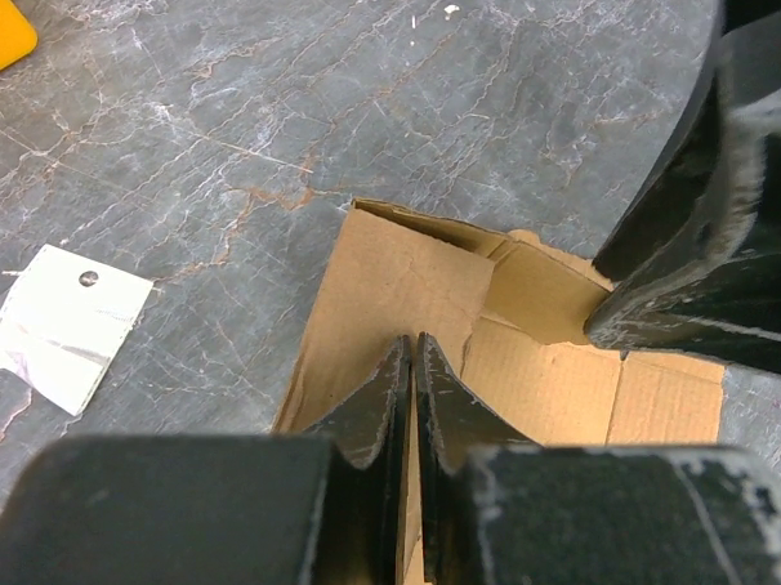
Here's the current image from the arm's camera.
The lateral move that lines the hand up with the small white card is 0.152 meters left.
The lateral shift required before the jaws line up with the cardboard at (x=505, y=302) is 0.037 meters right.
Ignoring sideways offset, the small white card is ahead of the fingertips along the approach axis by 0.054 meters.
